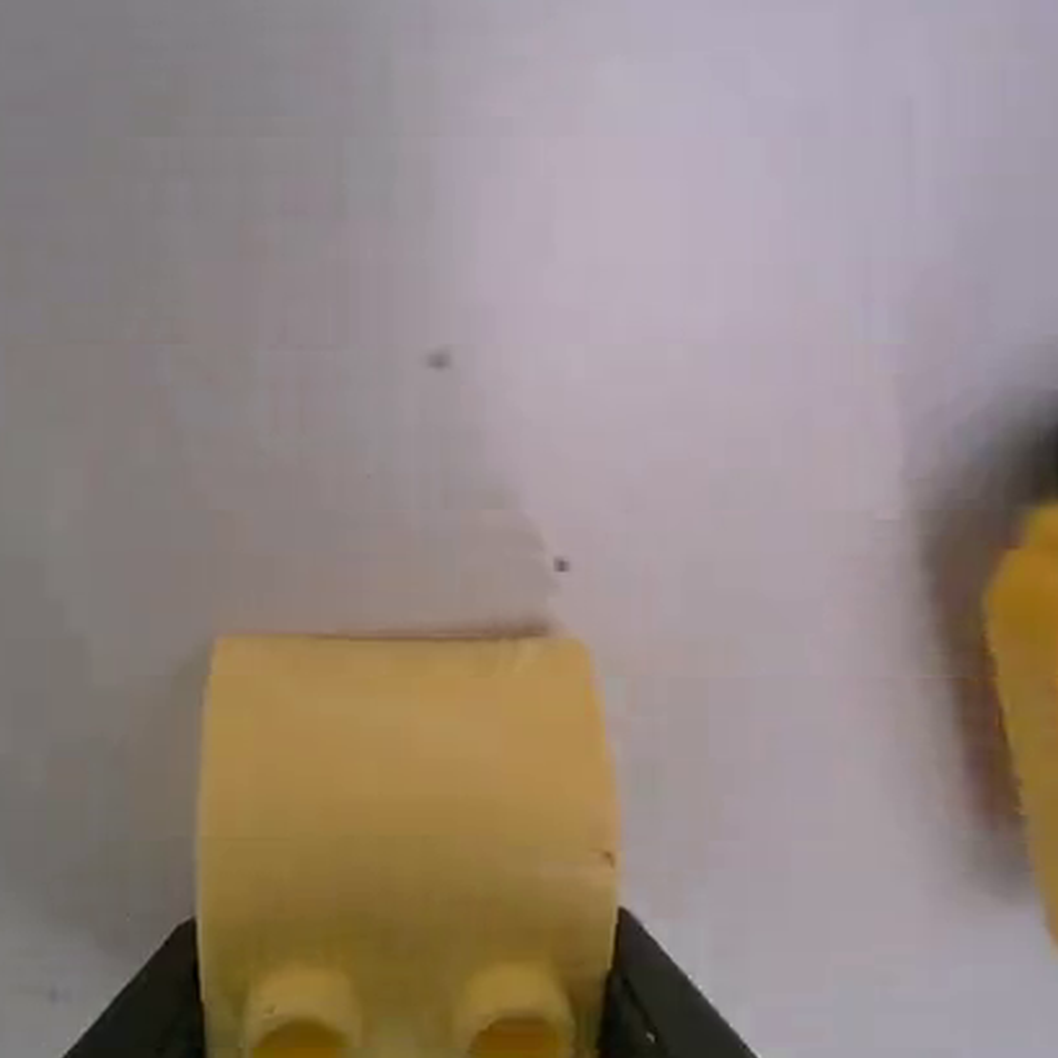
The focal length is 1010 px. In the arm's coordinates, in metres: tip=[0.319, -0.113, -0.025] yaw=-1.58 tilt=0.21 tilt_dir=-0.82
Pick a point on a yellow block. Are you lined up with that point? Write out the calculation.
Yellow block: pixel (404, 800)
Where the gripper would land: (405, 968)
Gap right in the image ≈ -0.002 m
Gap up in the image ≈ 0.026 m
Image right, in the arm's axes = (cos(yaw), sin(yaw)) = (cos(-1.58), sin(-1.58)) = (-0.009, -1.000)
Image up, in the arm's axes = (-sin(yaw), cos(yaw)) = (1.000, -0.009)
Move = gap right · image right + gap up · image up = -0.002 · (-0.009, -1.000) + 0.026 · (1.000, -0.009) = (0.026, 0.002) m
New position = tip + move = (0.319, -0.113) + (0.026, 0.002) = (0.345, -0.111) m
Length of the move = √(0.026² + 0.002²) = 0.026 m
Lined up (within 0.02 m)? 0.026 ≥ 0.02, so no
